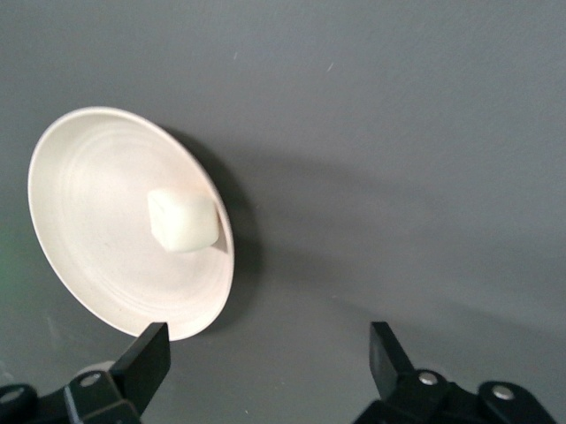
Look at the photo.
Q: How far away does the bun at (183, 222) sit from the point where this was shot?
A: around 9.5 in
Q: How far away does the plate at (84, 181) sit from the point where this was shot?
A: around 11.6 in
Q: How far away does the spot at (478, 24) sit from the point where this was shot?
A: around 7.2 in
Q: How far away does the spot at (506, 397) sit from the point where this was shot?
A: around 3.6 in
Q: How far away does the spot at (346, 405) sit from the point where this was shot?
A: around 11.6 in
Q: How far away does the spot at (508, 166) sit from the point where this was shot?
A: around 7.8 in
